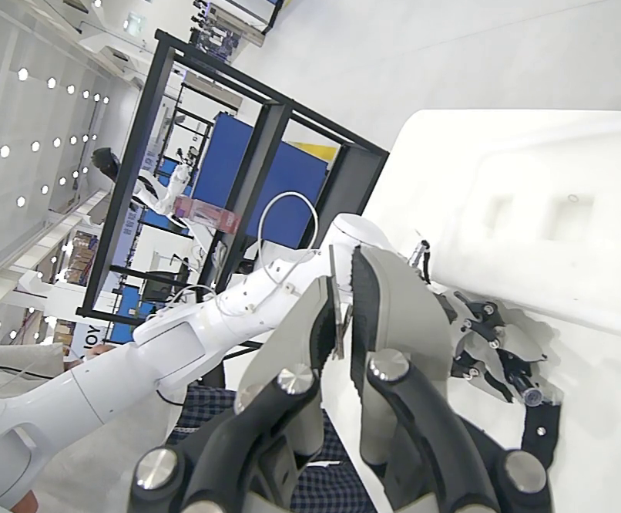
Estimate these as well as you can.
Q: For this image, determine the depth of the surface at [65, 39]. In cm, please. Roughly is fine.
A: 569cm.
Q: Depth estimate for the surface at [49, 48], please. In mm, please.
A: Around 5431mm.
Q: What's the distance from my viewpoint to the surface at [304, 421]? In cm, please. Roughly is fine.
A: Looks like 8cm.
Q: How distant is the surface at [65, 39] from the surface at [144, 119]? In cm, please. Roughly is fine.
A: Roughly 637cm.
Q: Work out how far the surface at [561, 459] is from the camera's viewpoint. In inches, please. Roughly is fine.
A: The camera is 12in from the surface at [561, 459].
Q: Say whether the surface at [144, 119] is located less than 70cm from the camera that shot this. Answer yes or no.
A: No.
